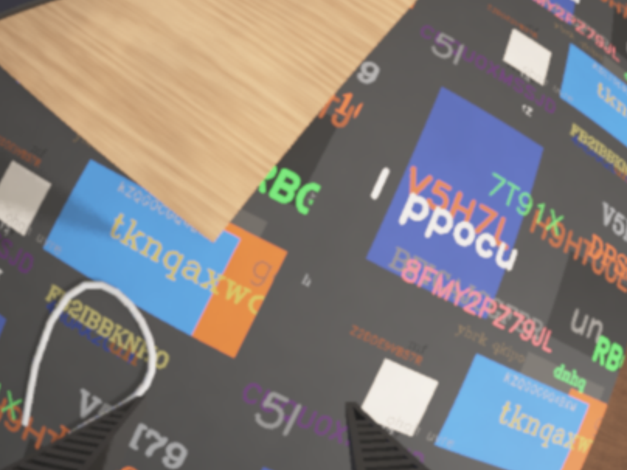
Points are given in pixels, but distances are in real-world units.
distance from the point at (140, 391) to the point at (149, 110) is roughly 16.2 centimetres
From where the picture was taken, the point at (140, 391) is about 21.9 centimetres away.
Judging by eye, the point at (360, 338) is 24.1 centimetres from the camera.
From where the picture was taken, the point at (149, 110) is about 24.5 centimetres away.
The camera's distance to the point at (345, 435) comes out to 23.1 centimetres.
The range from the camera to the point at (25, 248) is 22.6 centimetres.
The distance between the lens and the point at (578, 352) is 25.5 centimetres.
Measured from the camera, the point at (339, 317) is 24.2 centimetres away.
